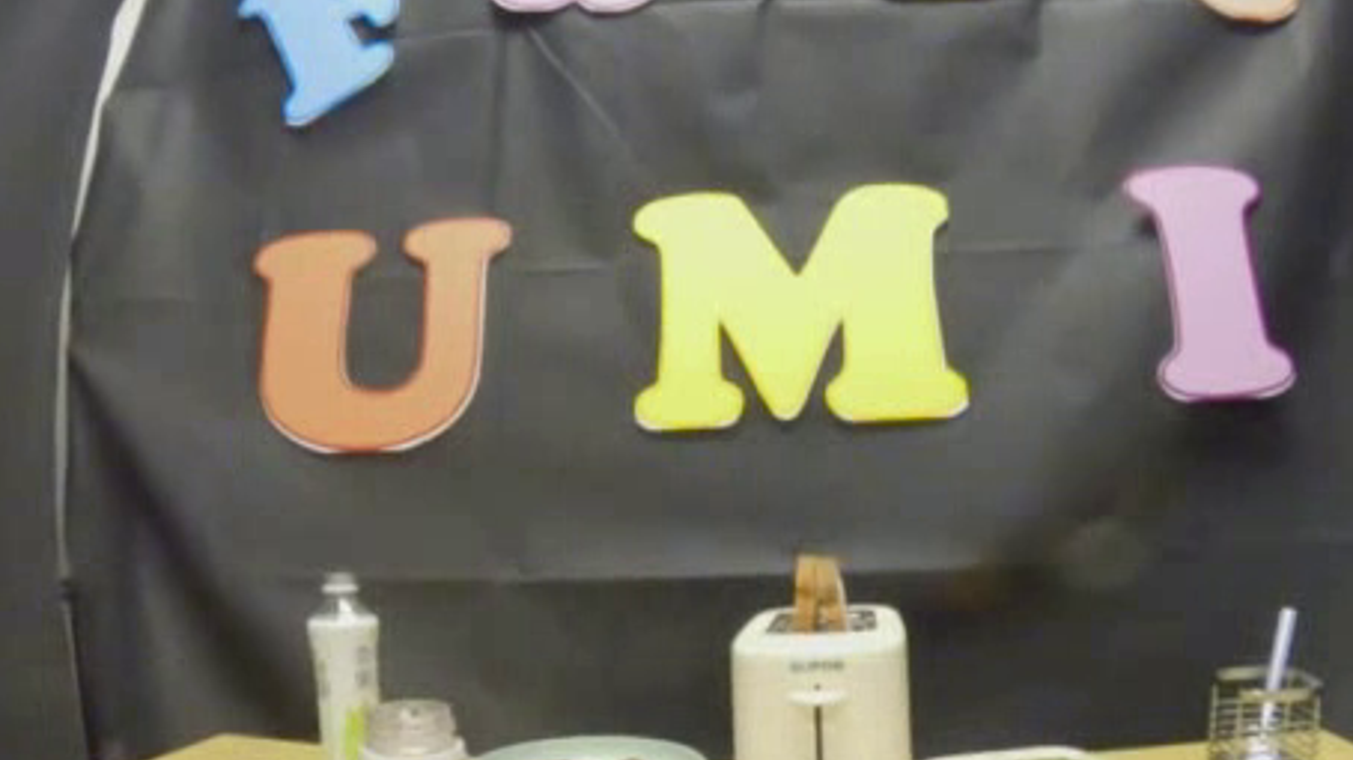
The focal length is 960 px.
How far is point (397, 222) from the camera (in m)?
1.020
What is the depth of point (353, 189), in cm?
102.7
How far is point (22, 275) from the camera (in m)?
0.883
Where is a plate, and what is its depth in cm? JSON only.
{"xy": [663, 755], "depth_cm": 82.6}
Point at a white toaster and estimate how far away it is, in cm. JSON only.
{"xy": [821, 681], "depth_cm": 63.7}
